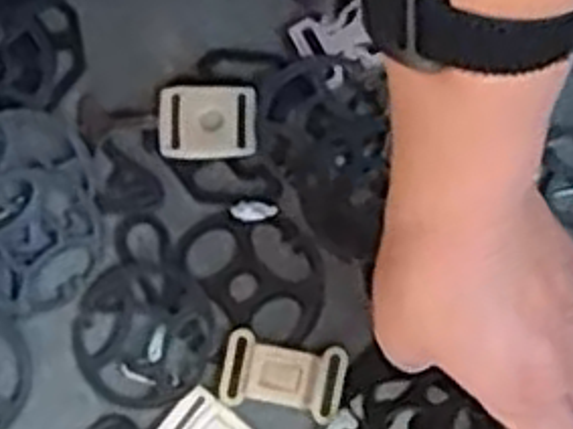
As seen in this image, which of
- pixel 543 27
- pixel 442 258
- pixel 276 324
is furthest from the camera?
pixel 276 324

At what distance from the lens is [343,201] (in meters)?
0.53

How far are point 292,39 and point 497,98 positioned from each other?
201mm

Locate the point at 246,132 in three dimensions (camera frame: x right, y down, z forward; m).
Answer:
(-0.017, -0.035, 0.535)

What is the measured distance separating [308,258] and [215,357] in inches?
2.22

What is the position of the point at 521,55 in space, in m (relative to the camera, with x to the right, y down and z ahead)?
(0.066, -0.044, 0.350)

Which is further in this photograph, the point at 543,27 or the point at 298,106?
the point at 298,106

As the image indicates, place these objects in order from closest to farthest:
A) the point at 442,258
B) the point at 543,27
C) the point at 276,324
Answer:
the point at 543,27 < the point at 442,258 < the point at 276,324

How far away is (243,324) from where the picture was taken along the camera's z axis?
521 mm

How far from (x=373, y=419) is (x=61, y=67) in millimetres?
201

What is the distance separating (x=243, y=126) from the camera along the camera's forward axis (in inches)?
21.10

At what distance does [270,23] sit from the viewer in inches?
21.70

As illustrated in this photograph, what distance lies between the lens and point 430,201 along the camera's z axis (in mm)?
402

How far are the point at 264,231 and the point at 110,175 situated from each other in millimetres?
70

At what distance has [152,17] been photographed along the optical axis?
1.818 ft

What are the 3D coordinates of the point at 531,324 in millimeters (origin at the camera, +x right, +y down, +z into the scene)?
(85, 38, 433)

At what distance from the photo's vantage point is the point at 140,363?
52.3cm

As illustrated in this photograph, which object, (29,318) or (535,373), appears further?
(29,318)

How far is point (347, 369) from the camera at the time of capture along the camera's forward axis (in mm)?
514

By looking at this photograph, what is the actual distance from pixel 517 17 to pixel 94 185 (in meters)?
0.25

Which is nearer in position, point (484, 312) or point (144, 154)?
point (484, 312)

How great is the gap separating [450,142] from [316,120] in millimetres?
167

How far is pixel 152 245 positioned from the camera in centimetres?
53.4
